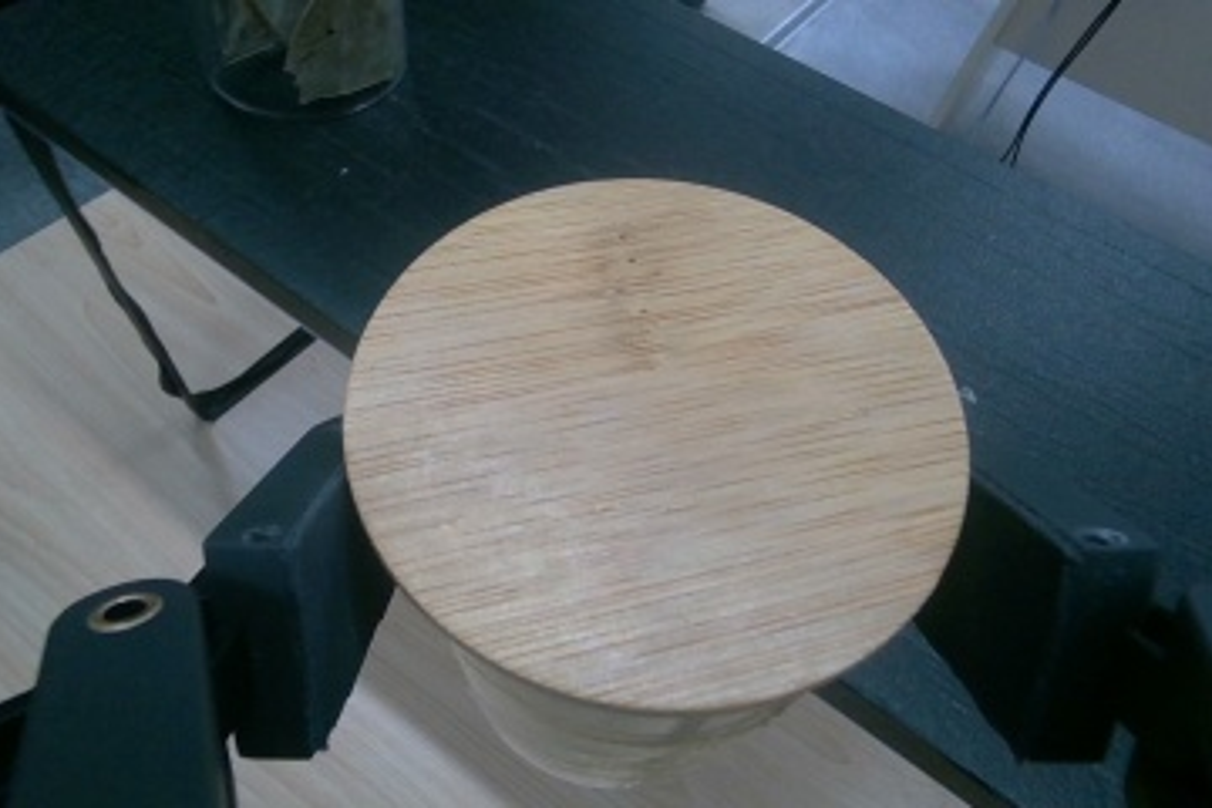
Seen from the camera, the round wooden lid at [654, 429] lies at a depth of 0.076 m.
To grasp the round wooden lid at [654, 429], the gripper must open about 0.065 m.
